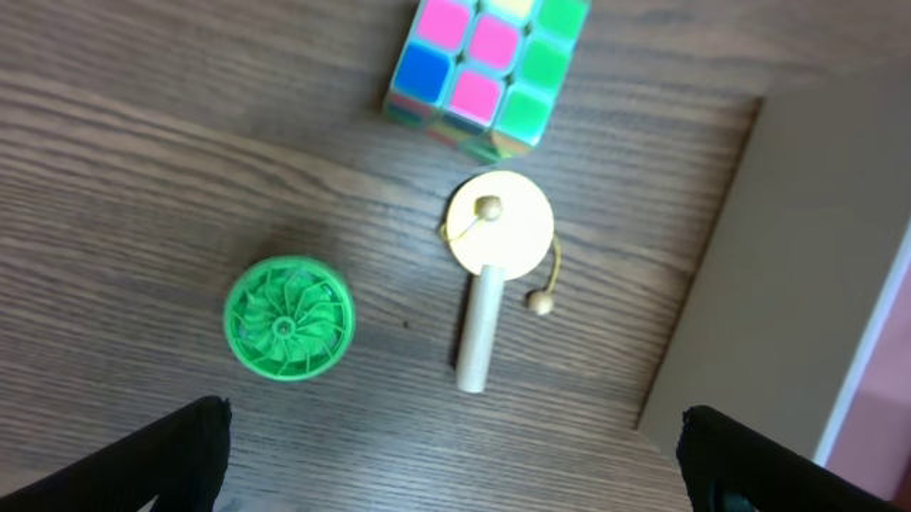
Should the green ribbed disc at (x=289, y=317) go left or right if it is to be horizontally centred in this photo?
right
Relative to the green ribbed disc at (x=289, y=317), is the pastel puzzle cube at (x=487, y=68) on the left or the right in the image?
right
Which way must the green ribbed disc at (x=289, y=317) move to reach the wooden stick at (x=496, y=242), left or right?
right
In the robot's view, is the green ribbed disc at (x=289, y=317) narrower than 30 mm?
no
